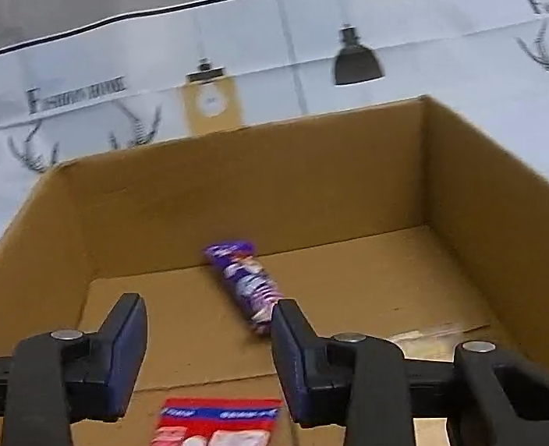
How far does the pale packet at x=438, y=338 lie from the point of view of this shot? [inches]
13.1 inches
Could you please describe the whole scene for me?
A brown cardboard box with a few packaged items inside sits in front of a pale surface printed with lamps, antlers and lettering. Two pairs of dark gripper fingers reach in from the bottom of the view. A purple wrapped item lies towards the back of the box, with a red and blue packet and a pale packet nearer the front.
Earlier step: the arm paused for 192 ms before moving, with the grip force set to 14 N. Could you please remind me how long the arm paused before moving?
It paused for 192 ms.
Give the depth of the red packet at x=216, y=435 relative to the camera. [inches]
11.0 inches
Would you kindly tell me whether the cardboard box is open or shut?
The cardboard box is open.
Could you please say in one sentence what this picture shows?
It shows dark gripper fingers over an open cardboard box that holds a purple wrapped item, a red packet and a pale packet.
If I'm looking through this camera, how far away is the spot at pixel x=386, y=151? [inches]
16.4 inches
What is the depth value of the purple bar at x=247, y=283? [inches]
14.6 inches
